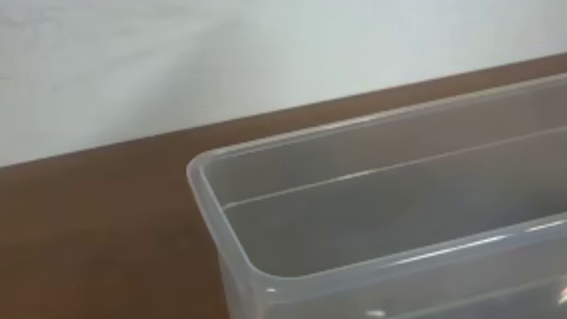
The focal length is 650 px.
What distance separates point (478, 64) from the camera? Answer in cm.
72.9 centimetres

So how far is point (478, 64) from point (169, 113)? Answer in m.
0.338 metres

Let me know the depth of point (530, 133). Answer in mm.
415 millimetres

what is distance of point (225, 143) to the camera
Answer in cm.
61.2 centimetres

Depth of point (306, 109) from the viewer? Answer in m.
0.670 metres

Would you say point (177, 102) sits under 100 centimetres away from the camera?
yes

